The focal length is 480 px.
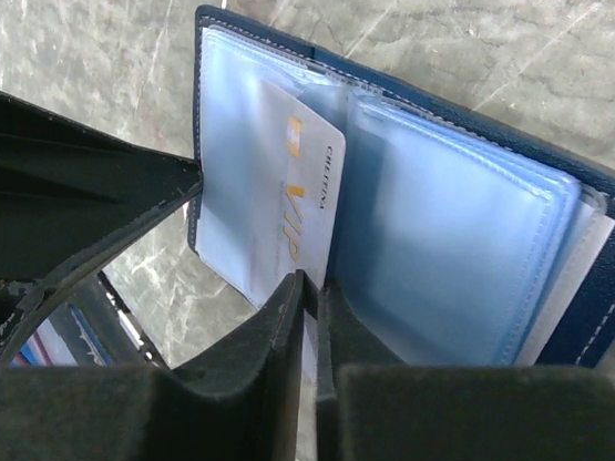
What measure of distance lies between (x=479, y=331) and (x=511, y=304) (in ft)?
0.042

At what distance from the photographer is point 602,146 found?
0.095 m

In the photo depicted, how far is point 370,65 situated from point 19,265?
0.113m

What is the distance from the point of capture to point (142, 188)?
175 millimetres

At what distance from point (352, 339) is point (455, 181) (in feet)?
0.148

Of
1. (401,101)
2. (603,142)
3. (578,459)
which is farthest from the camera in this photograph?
(401,101)

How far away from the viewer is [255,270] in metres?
0.185

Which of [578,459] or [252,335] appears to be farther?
[252,335]

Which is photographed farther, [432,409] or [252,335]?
[252,335]

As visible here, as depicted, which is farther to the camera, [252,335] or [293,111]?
[293,111]

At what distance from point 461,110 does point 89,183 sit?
122 millimetres

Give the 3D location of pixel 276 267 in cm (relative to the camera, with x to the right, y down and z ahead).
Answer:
(-1.1, 1.3, 17.1)

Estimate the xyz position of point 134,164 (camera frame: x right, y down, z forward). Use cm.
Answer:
(-6.3, -2.4, 17.8)

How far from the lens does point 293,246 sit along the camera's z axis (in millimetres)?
159

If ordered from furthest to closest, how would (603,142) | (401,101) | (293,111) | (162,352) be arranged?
1. (162,352)
2. (293,111)
3. (401,101)
4. (603,142)

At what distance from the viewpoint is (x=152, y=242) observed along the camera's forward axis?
0.841 ft

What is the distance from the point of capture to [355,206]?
0.446ft

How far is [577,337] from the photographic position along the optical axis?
0.102 metres

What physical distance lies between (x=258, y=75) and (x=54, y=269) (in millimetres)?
83

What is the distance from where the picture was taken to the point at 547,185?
0.095m

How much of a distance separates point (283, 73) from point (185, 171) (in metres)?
0.065

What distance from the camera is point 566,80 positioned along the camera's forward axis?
0.096m

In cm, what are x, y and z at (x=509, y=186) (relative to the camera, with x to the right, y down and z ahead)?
(4.3, -0.9, 10.1)
